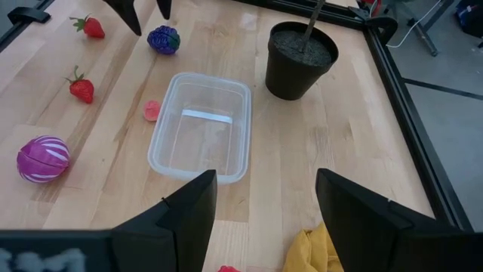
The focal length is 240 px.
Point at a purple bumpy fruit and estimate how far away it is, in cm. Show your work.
Location: (163, 37)
Endpoints: (155, 49), (175, 29)
Apparent span = √((175 − 155)² + (49 − 29)²) = 28 px
True span ≈ 5.1 cm
Depth = focal length × true span / apparent span = 240 × 5.1 / 28 = 43.7 cm
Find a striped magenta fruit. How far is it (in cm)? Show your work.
Location: (44, 156)
Endpoints: (43, 136), (43, 182)
Apparent span = 182 − 136 = 46 px
True span ≈ 5.3 cm
Depth = focal length × true span / apparent span = 240 × 5.3 / 46 = 27.7 cm
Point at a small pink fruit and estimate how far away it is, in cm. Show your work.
Location: (152, 106)
Endpoints: (150, 120), (153, 100)
Apparent span = √((153 − 150)² + (120 − 100)²) = 20 px
True span ≈ 3.1 cm
Depth = focal length × true span / apparent span = 240 × 3.1 / 20 = 37.2 cm
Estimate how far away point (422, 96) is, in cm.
214.7
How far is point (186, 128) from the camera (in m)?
0.380
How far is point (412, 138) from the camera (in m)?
0.448
